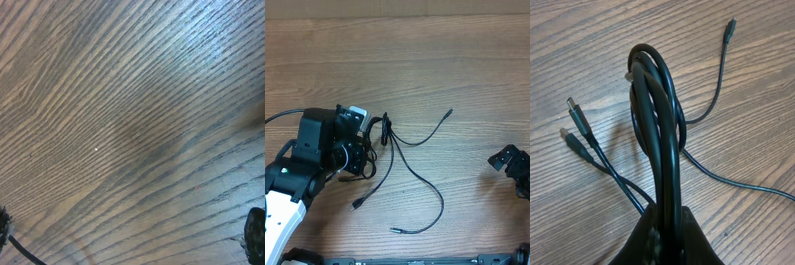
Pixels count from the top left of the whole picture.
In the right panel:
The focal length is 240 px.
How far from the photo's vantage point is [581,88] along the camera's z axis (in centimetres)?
27.3

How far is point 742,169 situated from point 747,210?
1.92 inches

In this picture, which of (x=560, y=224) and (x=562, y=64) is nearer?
(x=560, y=224)

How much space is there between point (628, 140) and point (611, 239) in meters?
0.103

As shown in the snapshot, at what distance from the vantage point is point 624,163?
0.863 ft

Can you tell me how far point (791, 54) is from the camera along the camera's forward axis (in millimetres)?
350

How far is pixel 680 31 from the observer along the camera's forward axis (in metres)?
0.318

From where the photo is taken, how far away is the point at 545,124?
0.256m

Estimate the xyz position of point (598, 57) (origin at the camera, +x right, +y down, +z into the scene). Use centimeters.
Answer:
(-7.4, -8.9, 28.6)

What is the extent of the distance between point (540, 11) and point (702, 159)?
256 mm

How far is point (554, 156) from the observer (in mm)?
251

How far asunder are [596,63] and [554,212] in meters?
0.169

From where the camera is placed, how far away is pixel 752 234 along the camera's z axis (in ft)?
0.900

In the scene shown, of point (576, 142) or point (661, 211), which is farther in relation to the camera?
point (576, 142)

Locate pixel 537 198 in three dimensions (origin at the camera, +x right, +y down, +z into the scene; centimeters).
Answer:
(-12.1, 6.5, 23.8)

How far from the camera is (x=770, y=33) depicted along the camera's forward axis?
35.1 cm

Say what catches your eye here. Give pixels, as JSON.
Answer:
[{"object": "thin black plug-ended cables", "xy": [655, 110]}]

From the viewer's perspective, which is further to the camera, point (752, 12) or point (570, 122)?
point (752, 12)
